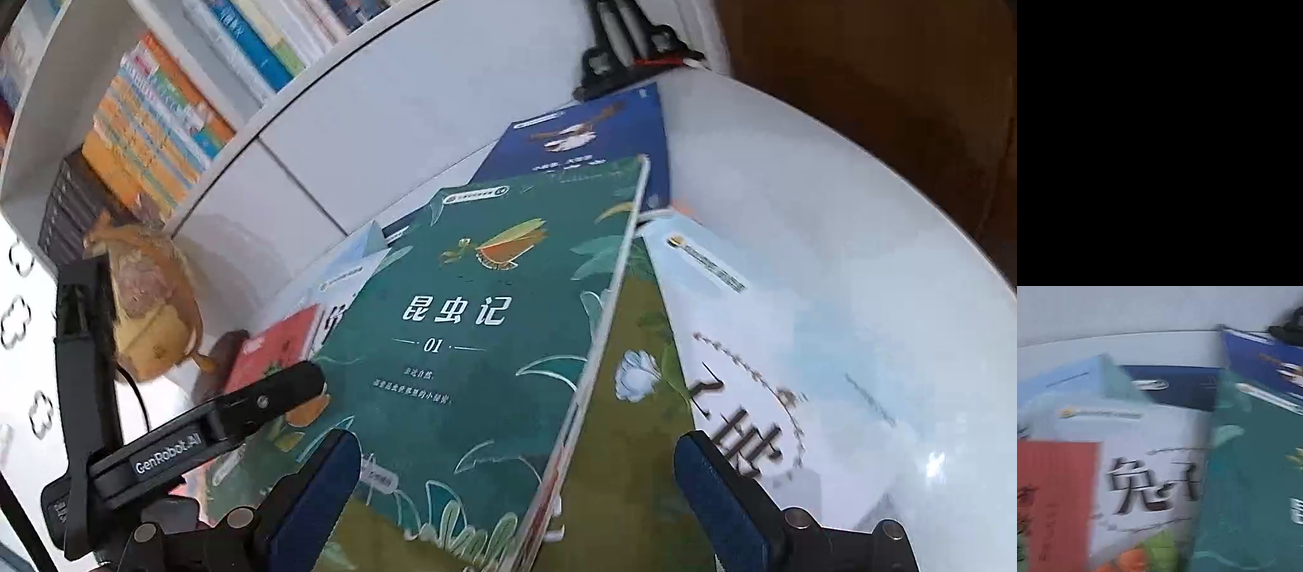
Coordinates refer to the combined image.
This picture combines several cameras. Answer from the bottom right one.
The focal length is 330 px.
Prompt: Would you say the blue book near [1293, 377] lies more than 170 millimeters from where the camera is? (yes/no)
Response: yes

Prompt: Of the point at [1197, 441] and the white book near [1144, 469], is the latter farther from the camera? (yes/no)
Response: no

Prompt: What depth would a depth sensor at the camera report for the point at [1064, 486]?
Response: approximately 141 millimeters

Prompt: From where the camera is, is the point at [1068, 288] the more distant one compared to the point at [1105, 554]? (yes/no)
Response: yes

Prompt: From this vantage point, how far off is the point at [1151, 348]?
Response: approximately 320 millimeters

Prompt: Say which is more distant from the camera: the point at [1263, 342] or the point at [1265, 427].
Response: the point at [1263, 342]

